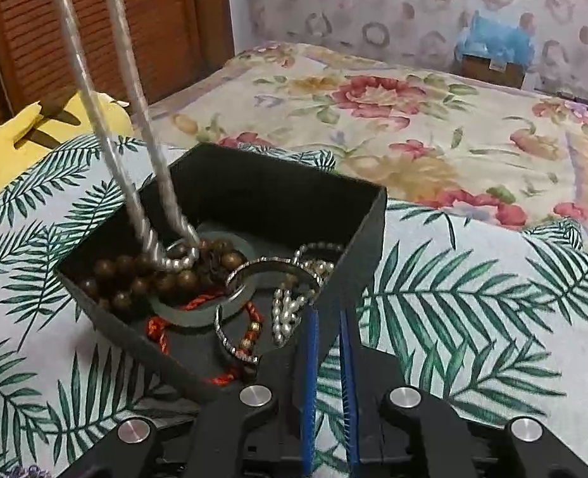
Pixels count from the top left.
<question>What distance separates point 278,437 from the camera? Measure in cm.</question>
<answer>7.2 cm</answer>
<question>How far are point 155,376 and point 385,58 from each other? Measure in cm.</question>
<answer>206.1 cm</answer>
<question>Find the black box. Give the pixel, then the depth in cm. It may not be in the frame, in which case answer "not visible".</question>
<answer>260,190, 23.7 cm</answer>
